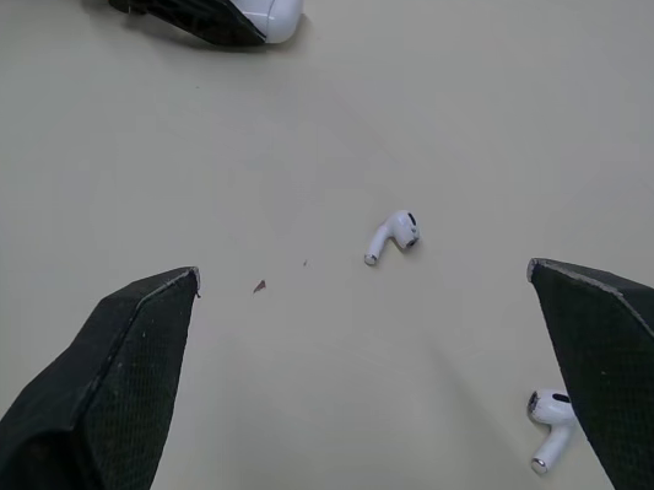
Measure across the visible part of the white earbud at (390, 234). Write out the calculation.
True size ≈ 2.3 cm
Opposite edges: (369, 245), (416, 223)
Apparent size = sqrt((416 - 369)^2 + (245 - 223)^2) = 52 px
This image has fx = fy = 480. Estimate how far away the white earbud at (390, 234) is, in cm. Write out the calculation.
Depth = focal length * true size / apparent size = 480 * 2.3 / 52 = 21.2 cm
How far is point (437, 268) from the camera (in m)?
0.214
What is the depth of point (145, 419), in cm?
7.2
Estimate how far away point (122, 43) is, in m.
0.275
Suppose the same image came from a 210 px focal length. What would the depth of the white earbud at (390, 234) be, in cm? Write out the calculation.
Depth = focal length * true size / apparent size = 210 * 2.3 / 52 = 9.3 cm
